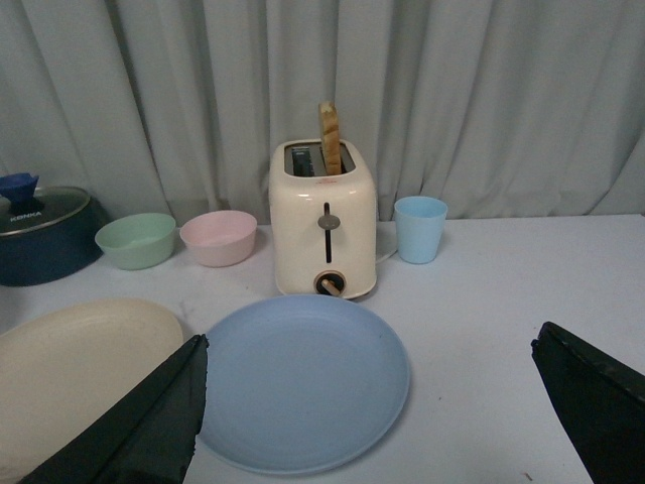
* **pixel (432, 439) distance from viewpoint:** 36 cm
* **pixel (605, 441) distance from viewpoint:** 8 cm
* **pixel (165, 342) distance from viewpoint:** 46 cm
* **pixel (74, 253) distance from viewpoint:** 60 cm
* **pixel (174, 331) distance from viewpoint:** 46 cm
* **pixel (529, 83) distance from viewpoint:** 59 cm
